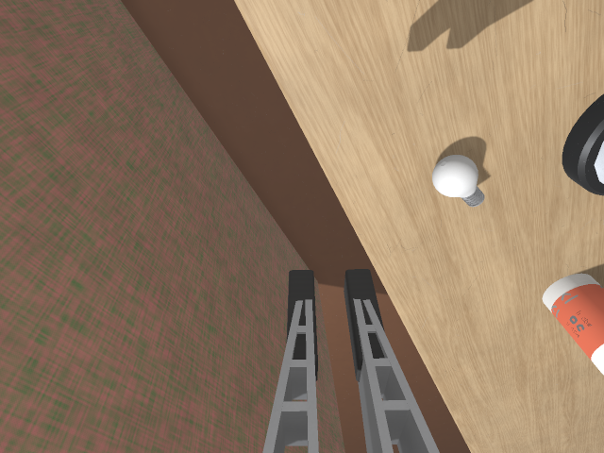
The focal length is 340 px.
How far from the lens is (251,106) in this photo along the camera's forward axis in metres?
1.05

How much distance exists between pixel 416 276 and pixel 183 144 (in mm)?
703

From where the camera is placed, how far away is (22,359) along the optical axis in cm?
32.9

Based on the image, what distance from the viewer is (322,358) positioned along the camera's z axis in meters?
1.15

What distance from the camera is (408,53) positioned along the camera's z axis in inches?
8.35

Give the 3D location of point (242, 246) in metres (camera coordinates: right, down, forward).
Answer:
(-0.162, 0.055, 0.921)

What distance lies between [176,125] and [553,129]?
81.1cm

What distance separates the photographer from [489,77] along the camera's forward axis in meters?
0.23

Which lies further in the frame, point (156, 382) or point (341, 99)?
point (156, 382)

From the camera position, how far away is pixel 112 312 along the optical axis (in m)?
0.45

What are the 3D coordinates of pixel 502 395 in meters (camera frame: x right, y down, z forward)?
(0.297, 0.251, 0.507)

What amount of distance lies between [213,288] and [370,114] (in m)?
0.56

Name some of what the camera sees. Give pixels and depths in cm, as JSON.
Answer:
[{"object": "bulb", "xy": [458, 179], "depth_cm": 23.6}]

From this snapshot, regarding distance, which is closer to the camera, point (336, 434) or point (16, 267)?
point (16, 267)

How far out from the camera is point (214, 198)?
88.7cm

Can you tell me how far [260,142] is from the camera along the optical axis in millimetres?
1119

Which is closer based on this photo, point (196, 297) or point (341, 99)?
point (341, 99)

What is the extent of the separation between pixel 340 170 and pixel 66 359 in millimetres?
355
